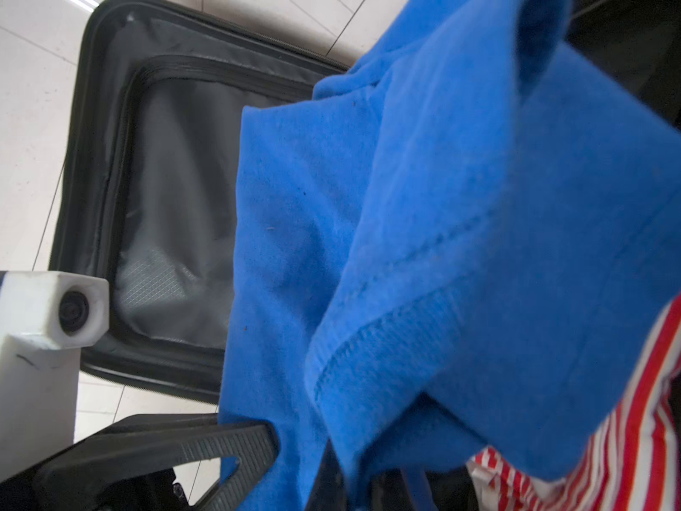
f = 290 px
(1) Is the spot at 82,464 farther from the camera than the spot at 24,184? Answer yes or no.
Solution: No
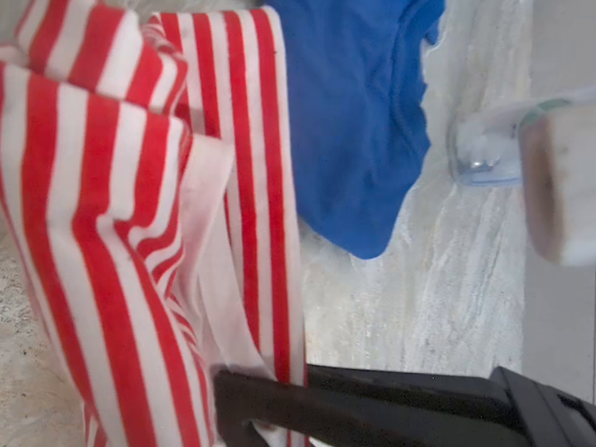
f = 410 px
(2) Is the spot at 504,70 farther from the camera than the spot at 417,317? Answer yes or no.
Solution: Yes
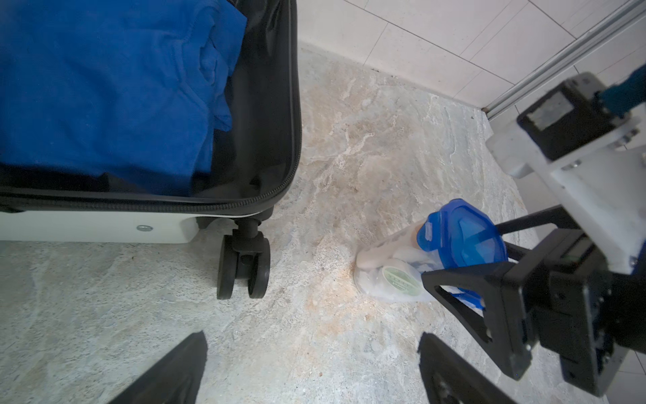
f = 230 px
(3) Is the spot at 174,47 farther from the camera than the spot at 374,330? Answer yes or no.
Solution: No
